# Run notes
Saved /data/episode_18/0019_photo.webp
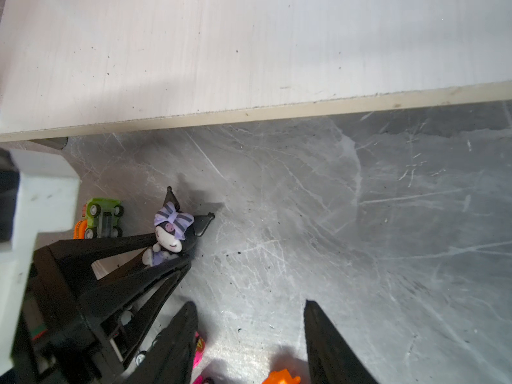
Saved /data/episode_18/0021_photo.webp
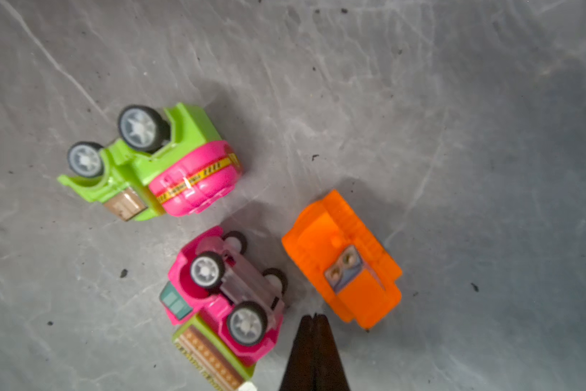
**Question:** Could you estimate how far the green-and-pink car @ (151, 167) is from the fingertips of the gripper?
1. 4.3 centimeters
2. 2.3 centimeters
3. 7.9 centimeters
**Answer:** 3

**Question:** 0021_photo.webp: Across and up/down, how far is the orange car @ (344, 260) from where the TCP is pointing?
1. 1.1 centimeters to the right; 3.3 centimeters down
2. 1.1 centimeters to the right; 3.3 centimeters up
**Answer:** 2

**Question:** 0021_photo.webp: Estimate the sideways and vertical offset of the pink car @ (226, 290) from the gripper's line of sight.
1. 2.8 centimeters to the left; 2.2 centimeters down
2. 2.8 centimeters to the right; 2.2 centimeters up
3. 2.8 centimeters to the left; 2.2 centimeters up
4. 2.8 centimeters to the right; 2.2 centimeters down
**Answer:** 3

